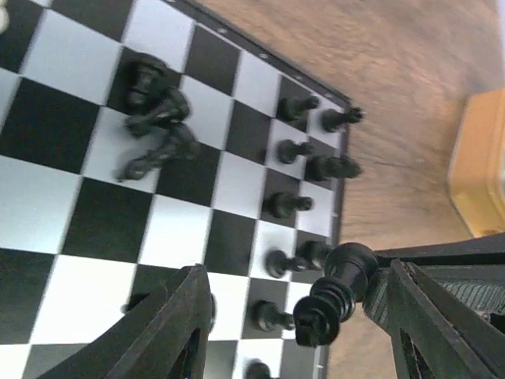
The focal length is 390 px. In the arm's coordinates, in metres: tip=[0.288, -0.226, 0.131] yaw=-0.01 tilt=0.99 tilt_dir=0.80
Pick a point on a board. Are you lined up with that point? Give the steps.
Board: pixel (75, 241)
Going straight down, the gripper lands at: (125, 264)
Error right in the picture ≈ -0.021 m
Error up in the picture ≈ 0.010 m
Picture right, in the arm's axes = (cos(yaw), sin(yaw)) = (cos(-0.01), sin(-0.01)) = (1.000, -0.010)
Picture up, in the arm's axes = (-sin(yaw), cos(yaw)) = (0.010, 1.000)
Move = error right · picture right + error up · picture up = -0.021 · (1.000, -0.010) + 0.010 · (0.010, 1.000) = (-0.021, 0.010) m
Target = tip + move = (0.288, -0.226) + (-0.021, 0.010) = (0.267, -0.216) m
Length of the move = √((-0.021)² + 0.010²) = 0.023 m
Lined up (within 0.02 m)? 0.023 ≥ 0.02, so no
